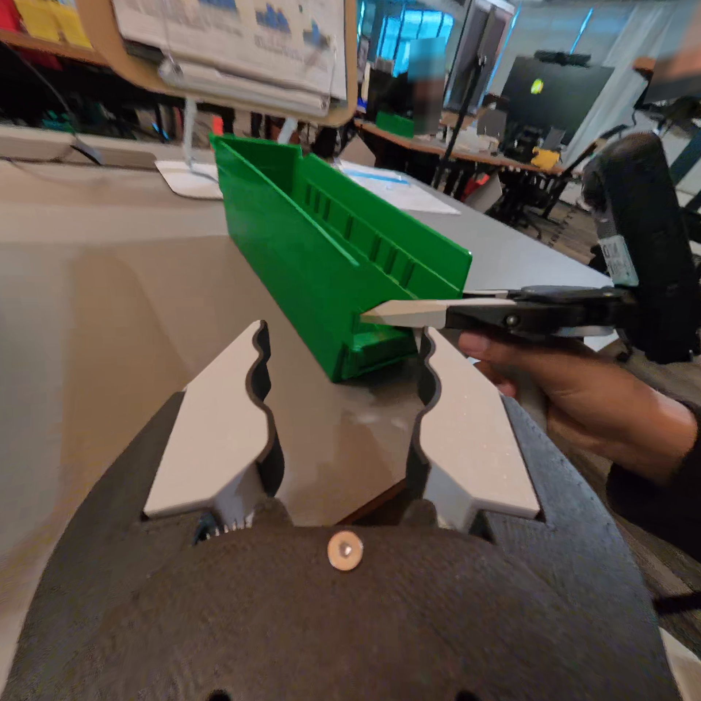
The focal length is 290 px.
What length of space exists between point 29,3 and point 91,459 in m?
1.798

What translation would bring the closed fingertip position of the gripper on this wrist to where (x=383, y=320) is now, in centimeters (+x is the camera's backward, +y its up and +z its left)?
(-5.5, 0.7, -2.3)

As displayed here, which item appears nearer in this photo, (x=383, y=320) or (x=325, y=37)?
(x=383, y=320)

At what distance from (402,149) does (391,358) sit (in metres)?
2.800

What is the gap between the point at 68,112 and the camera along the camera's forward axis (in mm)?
1672

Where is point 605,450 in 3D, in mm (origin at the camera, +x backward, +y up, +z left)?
(-182, -62, -158)

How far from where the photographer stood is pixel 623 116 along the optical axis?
468.1 cm

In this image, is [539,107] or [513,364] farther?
[539,107]

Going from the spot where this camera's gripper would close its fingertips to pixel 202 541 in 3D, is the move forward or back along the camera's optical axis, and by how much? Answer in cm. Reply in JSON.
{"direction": "back", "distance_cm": 9.7}

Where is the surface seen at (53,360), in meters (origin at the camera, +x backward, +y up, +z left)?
(-0.188, -0.007, 0.189)

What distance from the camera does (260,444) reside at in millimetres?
73

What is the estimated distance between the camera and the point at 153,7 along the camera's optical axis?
0.308m

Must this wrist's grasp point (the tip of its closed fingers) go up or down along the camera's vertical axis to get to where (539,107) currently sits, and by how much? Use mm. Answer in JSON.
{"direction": "up", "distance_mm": 4103}

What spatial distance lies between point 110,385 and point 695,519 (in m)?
0.345

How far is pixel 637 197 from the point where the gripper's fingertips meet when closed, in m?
0.163

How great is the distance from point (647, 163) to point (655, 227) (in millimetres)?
32

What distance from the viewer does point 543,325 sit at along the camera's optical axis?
16.5cm

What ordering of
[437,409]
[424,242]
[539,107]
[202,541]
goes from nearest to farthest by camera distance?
[202,541] < [437,409] < [424,242] < [539,107]

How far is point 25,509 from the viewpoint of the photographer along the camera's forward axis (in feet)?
0.430

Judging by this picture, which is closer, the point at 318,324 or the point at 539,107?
the point at 318,324

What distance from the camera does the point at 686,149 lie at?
1.196 m

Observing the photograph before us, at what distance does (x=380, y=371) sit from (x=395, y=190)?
25.43 inches

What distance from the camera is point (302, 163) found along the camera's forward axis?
1.143 ft

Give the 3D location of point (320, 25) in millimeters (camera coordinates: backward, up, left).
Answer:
(-404, 447, 41)

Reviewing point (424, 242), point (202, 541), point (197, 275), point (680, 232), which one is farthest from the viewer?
point (197, 275)

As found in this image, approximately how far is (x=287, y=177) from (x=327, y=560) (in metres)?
0.406

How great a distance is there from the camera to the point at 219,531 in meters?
0.062
